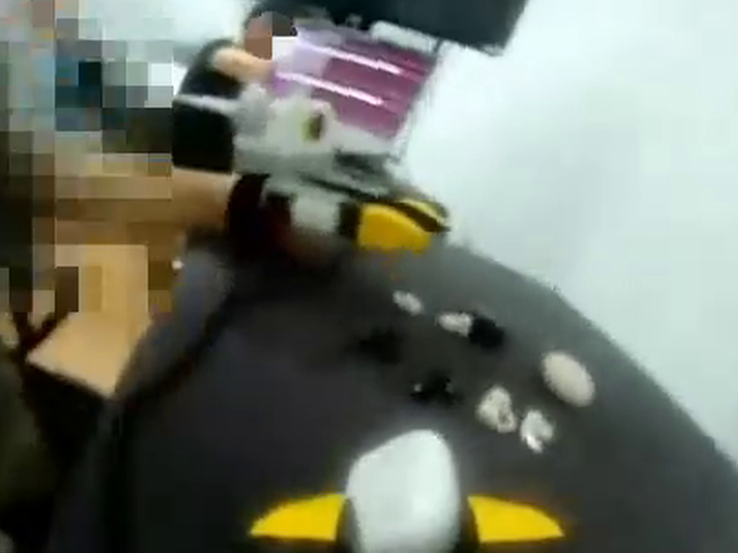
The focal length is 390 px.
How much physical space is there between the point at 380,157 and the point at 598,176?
53.3 centimetres

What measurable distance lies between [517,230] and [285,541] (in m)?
1.123

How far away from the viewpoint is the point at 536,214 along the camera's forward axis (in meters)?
1.016

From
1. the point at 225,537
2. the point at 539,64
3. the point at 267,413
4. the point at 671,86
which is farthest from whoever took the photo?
the point at 539,64

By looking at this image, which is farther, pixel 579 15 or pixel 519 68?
pixel 519 68

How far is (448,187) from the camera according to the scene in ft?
5.324

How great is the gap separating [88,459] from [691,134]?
3.117 feet

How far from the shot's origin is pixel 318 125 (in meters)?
0.306

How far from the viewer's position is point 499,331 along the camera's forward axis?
36.4cm

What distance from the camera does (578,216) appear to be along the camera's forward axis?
2.784 feet

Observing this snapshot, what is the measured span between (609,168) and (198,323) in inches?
36.08

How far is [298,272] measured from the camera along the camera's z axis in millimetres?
342

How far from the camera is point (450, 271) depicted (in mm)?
571

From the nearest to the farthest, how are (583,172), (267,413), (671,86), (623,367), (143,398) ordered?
1. (143,398)
2. (267,413)
3. (623,367)
4. (671,86)
5. (583,172)

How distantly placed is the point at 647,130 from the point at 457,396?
82.6 cm

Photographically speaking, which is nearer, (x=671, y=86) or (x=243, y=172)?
(x=243, y=172)

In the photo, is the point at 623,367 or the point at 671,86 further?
the point at 671,86

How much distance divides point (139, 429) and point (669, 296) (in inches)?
30.12

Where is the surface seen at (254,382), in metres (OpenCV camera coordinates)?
(-0.059, 0.052, 0.186)

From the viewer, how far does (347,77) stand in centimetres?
75.9

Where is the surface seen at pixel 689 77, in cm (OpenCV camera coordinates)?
(68.0, -47.8, 55.3)

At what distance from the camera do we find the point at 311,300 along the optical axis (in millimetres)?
298

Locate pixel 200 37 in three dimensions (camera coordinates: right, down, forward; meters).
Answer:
(-1.091, -1.536, 1.952)
